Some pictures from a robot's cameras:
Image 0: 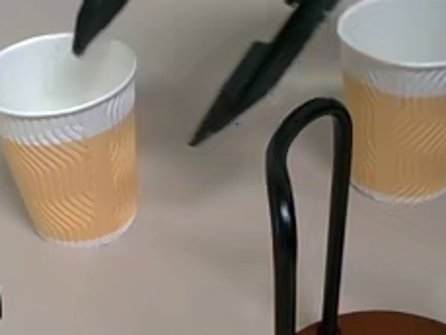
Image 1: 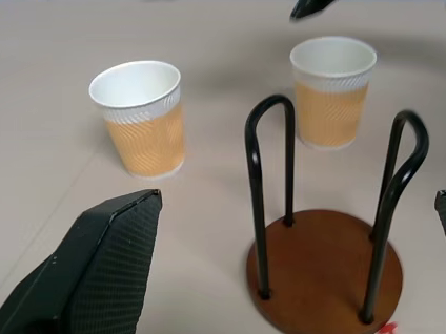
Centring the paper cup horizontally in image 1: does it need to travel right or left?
right
